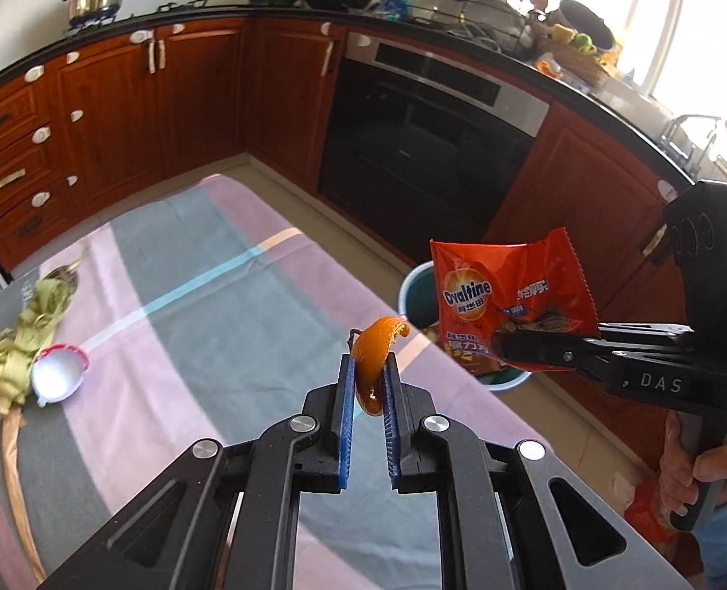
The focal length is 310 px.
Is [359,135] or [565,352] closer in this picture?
[565,352]

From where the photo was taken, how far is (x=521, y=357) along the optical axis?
162mm

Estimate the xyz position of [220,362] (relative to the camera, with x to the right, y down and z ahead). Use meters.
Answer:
(-0.130, 0.062, 0.260)

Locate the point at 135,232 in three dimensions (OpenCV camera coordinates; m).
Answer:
(-0.304, -0.081, 0.332)

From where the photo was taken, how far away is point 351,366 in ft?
0.373

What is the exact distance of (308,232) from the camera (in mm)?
1133

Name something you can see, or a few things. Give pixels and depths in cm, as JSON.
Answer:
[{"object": "checked tablecloth", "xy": [212, 302], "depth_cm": 29.7}, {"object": "orange peel", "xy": [375, 358], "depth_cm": 11.8}]

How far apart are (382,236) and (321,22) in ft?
2.468

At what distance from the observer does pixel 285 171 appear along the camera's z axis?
118.6 cm

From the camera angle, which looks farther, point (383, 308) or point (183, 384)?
point (383, 308)

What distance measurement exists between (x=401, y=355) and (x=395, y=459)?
0.236m

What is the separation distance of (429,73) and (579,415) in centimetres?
114.2

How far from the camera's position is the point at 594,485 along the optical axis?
26.35 inches

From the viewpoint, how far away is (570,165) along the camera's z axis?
0.521 metres

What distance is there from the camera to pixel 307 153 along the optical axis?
104.5 centimetres

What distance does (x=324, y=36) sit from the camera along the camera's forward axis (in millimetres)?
710

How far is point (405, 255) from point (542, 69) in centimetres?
69.6

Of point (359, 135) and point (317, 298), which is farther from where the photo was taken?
point (359, 135)
